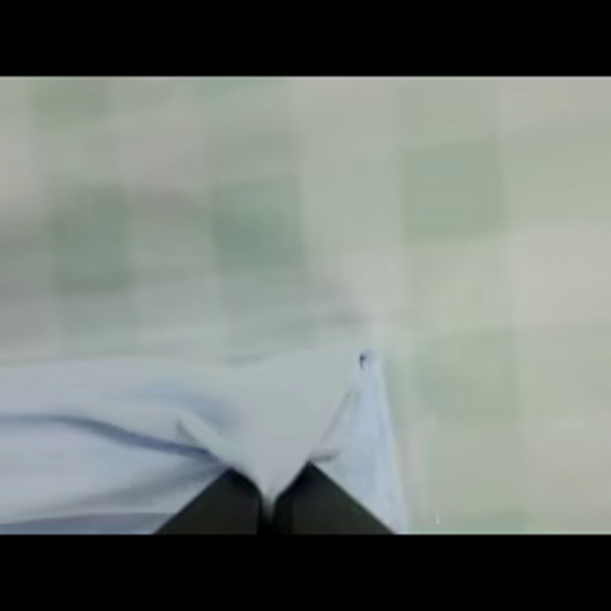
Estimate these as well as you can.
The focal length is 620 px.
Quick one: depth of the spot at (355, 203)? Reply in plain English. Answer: Seen from the camera, the spot at (355, 203) lies at a depth of 10.6 inches.
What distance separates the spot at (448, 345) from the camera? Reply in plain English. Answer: The spot at (448, 345) is at a depth of 10.6 inches.
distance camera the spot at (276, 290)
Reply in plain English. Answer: The scene depth at the spot at (276, 290) is 11.1 inches.
